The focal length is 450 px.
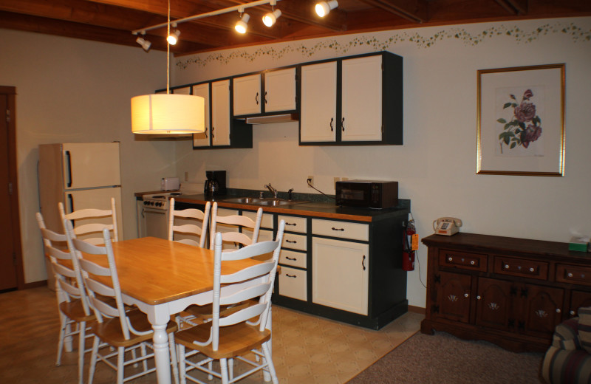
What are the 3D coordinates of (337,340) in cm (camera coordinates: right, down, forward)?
(31, 111, 338)

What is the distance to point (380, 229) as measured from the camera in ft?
11.6

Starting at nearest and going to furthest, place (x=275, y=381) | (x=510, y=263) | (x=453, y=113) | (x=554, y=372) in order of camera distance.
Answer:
(x=554, y=372) → (x=275, y=381) → (x=510, y=263) → (x=453, y=113)

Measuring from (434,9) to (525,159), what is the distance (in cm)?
140

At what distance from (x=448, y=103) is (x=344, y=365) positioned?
7.21 feet

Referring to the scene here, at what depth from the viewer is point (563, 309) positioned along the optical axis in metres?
2.93

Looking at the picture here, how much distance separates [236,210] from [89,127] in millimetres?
2181

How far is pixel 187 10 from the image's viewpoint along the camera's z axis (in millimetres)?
3885

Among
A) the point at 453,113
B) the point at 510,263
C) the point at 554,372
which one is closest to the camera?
the point at 554,372

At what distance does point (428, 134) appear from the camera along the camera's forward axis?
12.5 ft

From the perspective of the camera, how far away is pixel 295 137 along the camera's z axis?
4.65 meters

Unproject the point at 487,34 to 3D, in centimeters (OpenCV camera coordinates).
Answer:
(148, -121, 348)

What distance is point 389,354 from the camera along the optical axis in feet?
10.3

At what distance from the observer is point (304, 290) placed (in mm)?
3902

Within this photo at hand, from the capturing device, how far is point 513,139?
3.43 m

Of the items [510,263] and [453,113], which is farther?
[453,113]

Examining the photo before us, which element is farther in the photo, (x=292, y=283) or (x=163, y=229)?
(x=163, y=229)

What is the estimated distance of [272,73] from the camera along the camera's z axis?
434 cm

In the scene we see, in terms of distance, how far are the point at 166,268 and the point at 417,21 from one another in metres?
2.71

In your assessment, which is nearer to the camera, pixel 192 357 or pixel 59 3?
pixel 192 357

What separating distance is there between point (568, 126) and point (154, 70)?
4625 mm

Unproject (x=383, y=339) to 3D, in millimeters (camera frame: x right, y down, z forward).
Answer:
(662, 1105, 3404)

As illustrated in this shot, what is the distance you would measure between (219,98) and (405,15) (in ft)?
7.27
